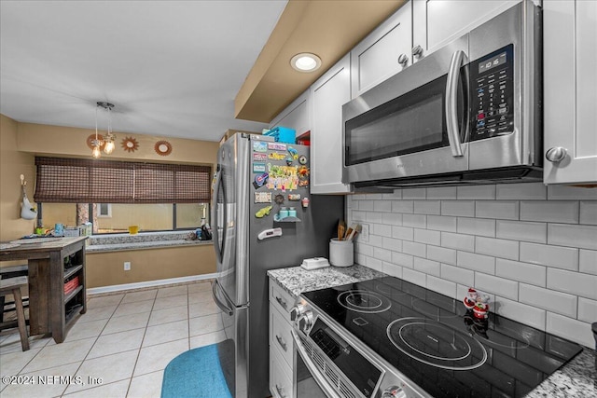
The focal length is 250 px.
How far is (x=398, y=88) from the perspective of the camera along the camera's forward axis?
1.01 metres

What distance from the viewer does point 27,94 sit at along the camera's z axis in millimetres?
2418

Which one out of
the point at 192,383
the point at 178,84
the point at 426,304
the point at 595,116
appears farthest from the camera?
the point at 178,84

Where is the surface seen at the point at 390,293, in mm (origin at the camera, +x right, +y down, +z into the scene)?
(475, 487, 1301)

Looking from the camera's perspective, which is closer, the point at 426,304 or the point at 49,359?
the point at 426,304

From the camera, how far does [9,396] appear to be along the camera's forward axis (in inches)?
68.4

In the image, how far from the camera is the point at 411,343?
849mm

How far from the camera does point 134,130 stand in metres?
3.70

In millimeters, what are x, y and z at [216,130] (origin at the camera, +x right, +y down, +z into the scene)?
(-1201, -1002, 3705)

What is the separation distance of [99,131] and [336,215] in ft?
12.2

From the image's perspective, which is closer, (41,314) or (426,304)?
(426,304)

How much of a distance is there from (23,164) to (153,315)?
2.66 metres

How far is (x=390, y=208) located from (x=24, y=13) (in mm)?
2405

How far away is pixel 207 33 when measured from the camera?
1607mm

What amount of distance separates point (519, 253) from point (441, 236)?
0.32 meters

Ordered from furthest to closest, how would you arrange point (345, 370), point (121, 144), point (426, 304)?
point (121, 144)
point (426, 304)
point (345, 370)

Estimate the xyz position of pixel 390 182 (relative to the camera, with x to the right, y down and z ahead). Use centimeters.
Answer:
(43, -8, 117)

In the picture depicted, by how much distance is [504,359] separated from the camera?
761mm

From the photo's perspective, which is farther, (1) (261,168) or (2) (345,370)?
(1) (261,168)

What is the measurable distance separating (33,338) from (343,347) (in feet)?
10.7

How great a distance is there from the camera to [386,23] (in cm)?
113

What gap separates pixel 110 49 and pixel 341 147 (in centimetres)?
177

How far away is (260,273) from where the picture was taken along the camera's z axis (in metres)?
1.68
